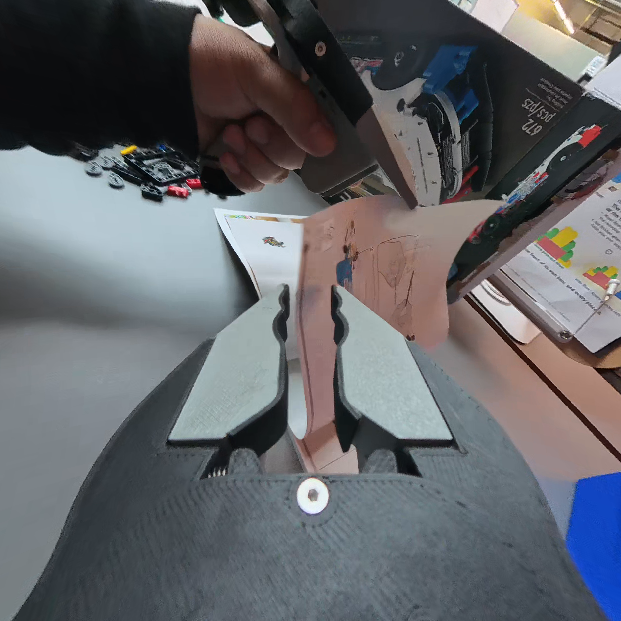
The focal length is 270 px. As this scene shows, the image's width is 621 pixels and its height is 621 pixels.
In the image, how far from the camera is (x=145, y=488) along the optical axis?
0.054 m

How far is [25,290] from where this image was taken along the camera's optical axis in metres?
0.217

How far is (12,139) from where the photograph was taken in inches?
6.79

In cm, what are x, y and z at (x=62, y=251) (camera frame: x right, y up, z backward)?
(-22.8, 5.4, -24.7)

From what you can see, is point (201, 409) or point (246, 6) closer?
point (201, 409)

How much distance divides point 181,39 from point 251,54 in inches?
1.57

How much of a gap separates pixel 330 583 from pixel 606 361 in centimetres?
51.4

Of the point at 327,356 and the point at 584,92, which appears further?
the point at 584,92

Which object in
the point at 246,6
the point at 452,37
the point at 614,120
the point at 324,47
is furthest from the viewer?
the point at 452,37

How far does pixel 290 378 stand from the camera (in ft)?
0.844

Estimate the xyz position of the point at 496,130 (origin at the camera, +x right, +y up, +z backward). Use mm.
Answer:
(206, 199, -296)

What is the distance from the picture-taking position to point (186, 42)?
0.151m

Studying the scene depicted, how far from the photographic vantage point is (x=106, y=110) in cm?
16.5

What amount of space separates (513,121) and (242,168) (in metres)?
0.296

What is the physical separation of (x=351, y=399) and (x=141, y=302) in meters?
0.243

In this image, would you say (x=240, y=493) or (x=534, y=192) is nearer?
(x=240, y=493)

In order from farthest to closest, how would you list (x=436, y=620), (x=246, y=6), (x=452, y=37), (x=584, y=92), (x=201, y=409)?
1. (x=452, y=37)
2. (x=584, y=92)
3. (x=246, y=6)
4. (x=201, y=409)
5. (x=436, y=620)

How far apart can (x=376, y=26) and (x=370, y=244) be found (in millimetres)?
335

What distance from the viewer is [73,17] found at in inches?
5.52

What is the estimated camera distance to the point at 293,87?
0.503 ft

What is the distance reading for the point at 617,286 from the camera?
35.3 cm

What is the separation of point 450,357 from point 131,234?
41.5 cm

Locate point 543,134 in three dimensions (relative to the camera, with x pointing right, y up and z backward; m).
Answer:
(0.238, 0.180, -0.274)
